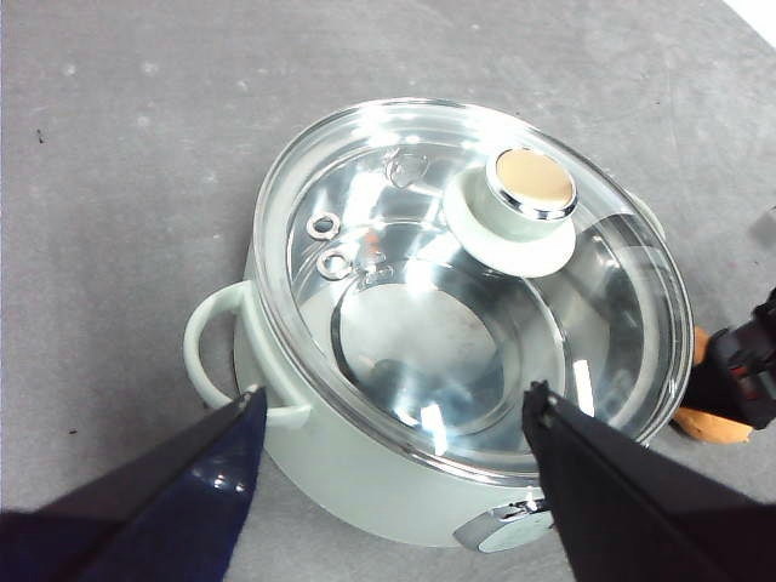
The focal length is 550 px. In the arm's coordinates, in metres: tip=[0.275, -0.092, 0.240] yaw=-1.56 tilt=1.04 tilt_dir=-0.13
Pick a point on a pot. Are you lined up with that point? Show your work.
Pot: at (364, 484)
Where the gripper would land, going straight down: below the picture
Offset right in the picture: about 0.017 m
Offset up in the picture: about 0.029 m
Picture right, in the arm's axes = (cos(yaw), sin(yaw)) = (cos(-1.56), sin(-1.56)) = (0.011, -1.000)
Picture up, in the arm's axes = (-sin(yaw), cos(yaw)) = (1.000, 0.011)
Move = offset right * picture right + offset up * picture up = 0.017 * (0.011, -1.000) + 0.029 * (1.000, 0.011) = (0.029, -0.017) m
Target = tip + move = (0.275, -0.092) + (0.029, -0.017) = (0.304, -0.109) m
Distance to move = sqrt(0.029^2 + (-0.017)^2) = 0.034 m
Lined up (within 0.02 m)? 0.034 >= 0.02, so no
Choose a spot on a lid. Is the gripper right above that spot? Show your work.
Lid: at (472, 291)
Where the gripper would land, going straight down: below the picture
Offset right in the picture: about 0.103 m
Offset up in the picture: about 0.197 m
Picture right, in the arm's axes = (cos(yaw), sin(yaw)) = (cos(-1.56), sin(-1.56)) = (0.011, -1.000)
Picture up, in the arm's axes = (-sin(yaw), cos(yaw)) = (1.000, 0.011)
Move = offset right * picture right + offset up * picture up = 0.103 * (0.011, -1.000) + 0.197 * (1.000, 0.011) = (0.198, -0.101) m
Target = tip + move = (0.275, -0.092) + (0.198, -0.101) = (0.473, -0.193) m
Distance to move = sqrt(0.198^2 + (-0.101)^2) = 0.222 m
Lined up (within 0.02 m)? 0.222 >= 0.02, so no
